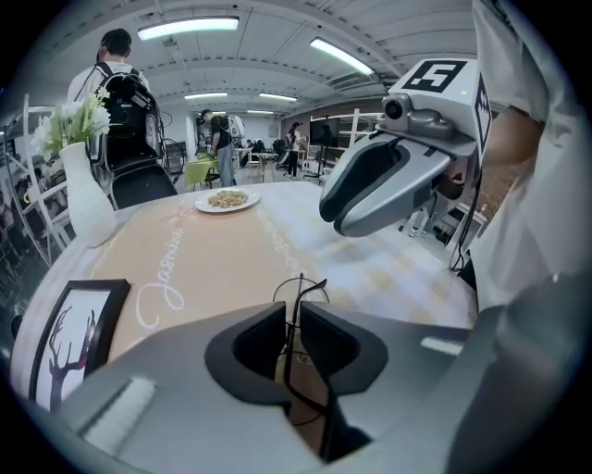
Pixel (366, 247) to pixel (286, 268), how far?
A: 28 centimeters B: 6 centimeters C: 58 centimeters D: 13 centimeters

D

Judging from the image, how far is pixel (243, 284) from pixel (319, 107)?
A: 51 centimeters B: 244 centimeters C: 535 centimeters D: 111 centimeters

C

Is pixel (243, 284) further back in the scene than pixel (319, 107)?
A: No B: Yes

A

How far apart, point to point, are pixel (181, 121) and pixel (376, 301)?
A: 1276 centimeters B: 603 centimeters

B

